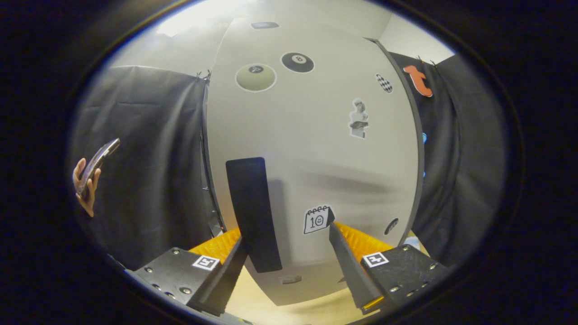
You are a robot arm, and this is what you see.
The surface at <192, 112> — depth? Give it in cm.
70.1 cm
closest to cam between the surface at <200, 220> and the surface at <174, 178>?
the surface at <174, 178>
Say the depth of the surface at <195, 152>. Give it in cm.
73.0 cm
